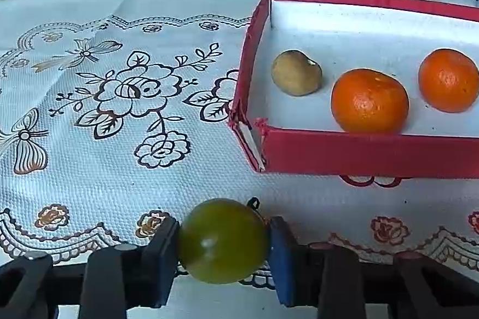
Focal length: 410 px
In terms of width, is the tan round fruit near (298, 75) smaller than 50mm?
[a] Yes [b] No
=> a
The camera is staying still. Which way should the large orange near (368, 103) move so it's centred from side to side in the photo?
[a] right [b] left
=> b
